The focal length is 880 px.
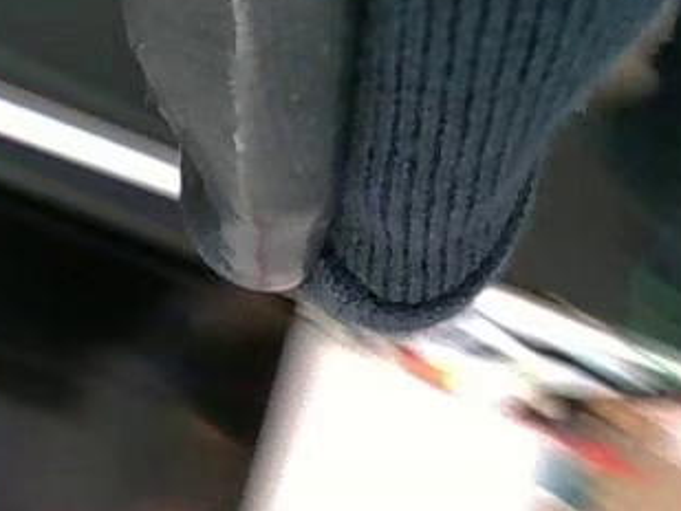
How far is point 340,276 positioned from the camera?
0.291ft

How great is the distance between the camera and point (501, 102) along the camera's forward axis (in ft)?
0.23

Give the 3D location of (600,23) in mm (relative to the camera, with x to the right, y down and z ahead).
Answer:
(19, -17, 70)

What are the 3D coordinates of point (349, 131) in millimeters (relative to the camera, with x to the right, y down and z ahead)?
(1, -10, 72)

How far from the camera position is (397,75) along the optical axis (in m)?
0.07

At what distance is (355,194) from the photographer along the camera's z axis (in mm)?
77

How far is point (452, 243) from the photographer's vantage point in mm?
81

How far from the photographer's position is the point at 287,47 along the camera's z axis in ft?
0.23

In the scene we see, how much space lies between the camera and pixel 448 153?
70 millimetres

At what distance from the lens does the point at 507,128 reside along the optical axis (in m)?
0.07

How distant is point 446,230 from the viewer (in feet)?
0.26
